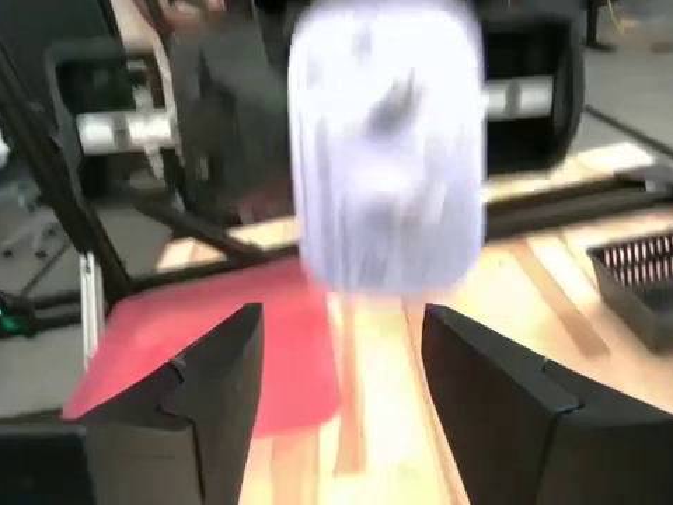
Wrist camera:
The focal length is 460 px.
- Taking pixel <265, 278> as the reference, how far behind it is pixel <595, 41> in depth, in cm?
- About 334.5 cm.
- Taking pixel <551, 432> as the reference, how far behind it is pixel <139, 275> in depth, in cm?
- About 57.5 cm.
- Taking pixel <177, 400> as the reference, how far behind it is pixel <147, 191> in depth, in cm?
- About 10.7 cm.
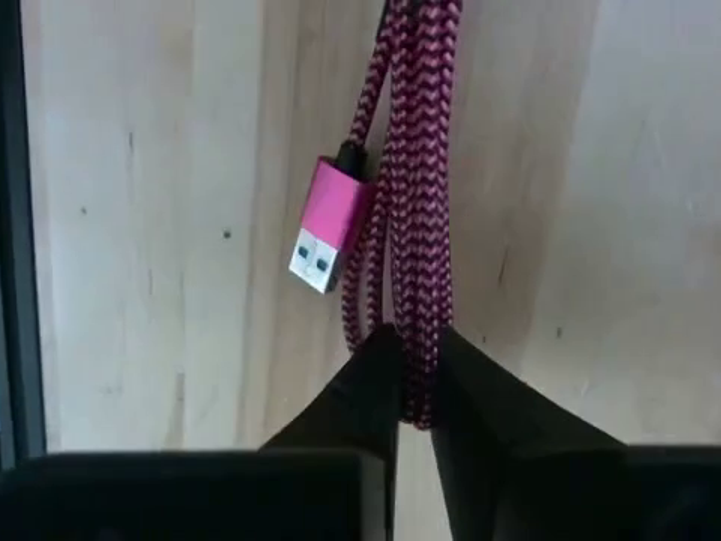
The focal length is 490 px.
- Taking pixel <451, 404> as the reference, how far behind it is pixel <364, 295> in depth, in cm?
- About 3.0 cm.
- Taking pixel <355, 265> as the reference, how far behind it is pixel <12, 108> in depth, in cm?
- About 2.8 cm.
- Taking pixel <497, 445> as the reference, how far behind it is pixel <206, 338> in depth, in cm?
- About 7.2 cm.
